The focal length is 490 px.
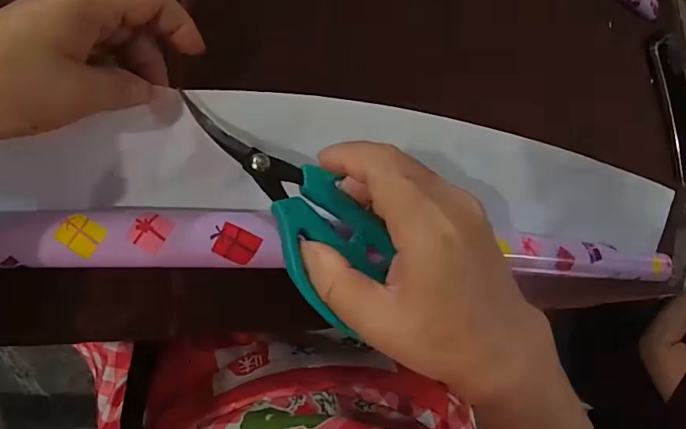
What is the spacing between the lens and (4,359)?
86.1 centimetres

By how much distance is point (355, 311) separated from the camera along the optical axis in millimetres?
217

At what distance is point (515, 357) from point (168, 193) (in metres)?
0.200

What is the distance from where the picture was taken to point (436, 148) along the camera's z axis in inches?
12.27

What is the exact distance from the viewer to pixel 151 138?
0.239 meters

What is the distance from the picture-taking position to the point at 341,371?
0.370 m

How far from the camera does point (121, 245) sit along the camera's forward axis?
221 millimetres

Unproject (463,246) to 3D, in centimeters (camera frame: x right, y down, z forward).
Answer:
(5.2, 1.2, 20.3)

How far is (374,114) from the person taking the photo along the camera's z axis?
0.952 ft

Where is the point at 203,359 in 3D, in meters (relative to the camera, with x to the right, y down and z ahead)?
(-0.115, 0.122, 0.382)

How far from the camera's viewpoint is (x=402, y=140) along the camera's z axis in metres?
0.299

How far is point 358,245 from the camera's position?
24.5 centimetres

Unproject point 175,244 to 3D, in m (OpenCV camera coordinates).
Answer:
(-0.083, 0.014, 0.233)
